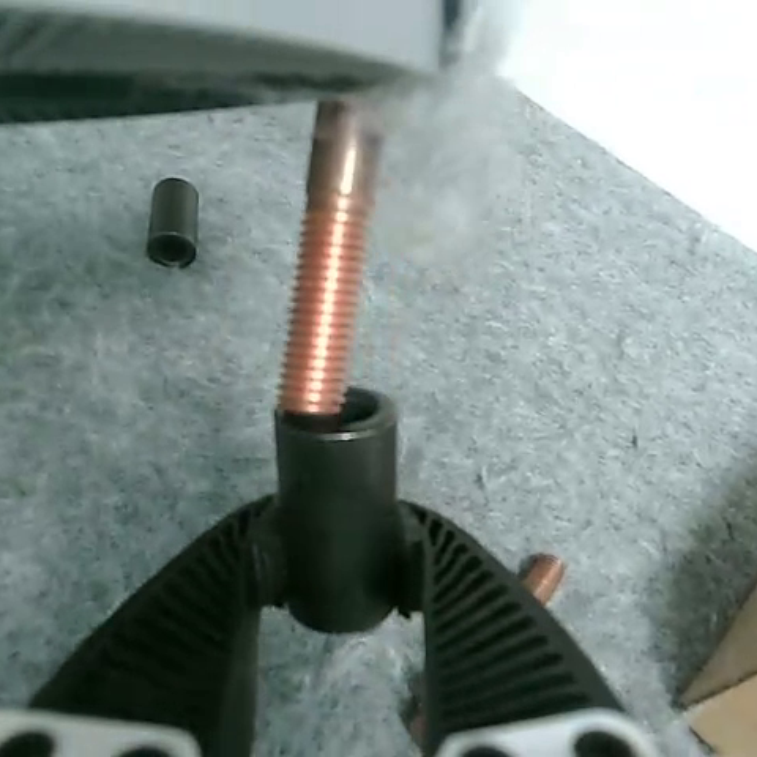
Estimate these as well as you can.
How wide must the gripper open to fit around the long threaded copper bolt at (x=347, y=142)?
About 0.010 m
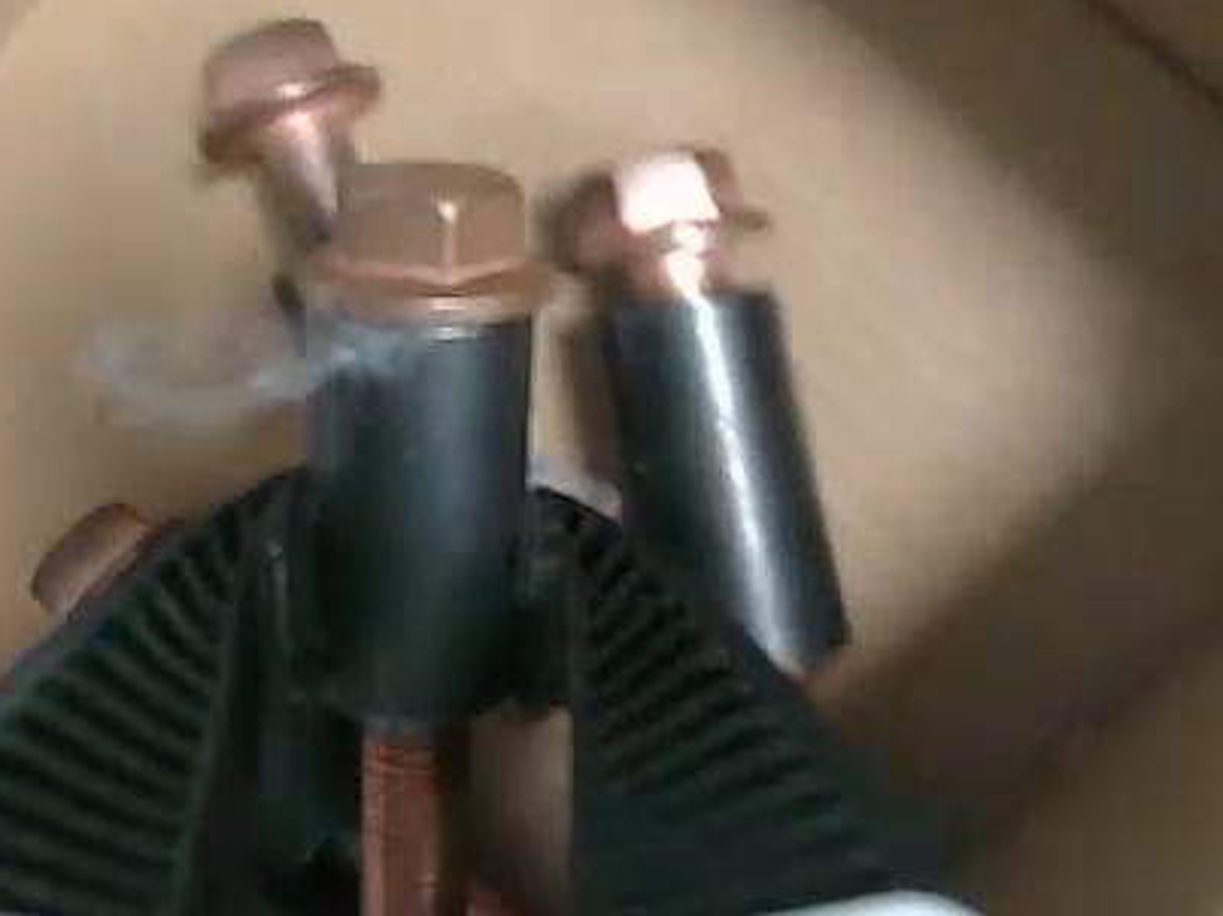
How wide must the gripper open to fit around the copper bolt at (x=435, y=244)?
About 0.016 m
